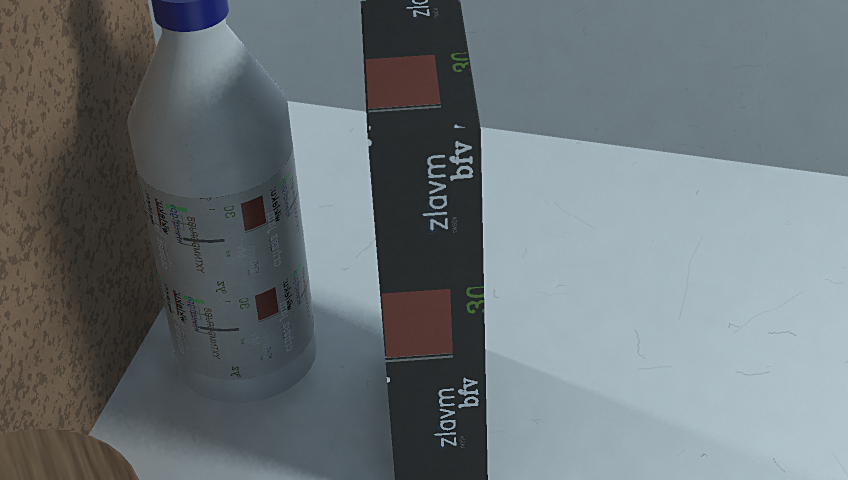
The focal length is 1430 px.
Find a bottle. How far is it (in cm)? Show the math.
Pixel: (222, 208)
Endpoints: (144, 208), (297, 189)
Size in the image = √((297 - 144)² + (208 - 189)²) = 154 px
Actual size ≈ 6.6 cm
Distance from the camera = focal length · actual size / size in the image = 1430 · 6.6 / 154 = 61.3 cm
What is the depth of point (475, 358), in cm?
56.8
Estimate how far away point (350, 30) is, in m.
1.084
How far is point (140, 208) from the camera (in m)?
0.682
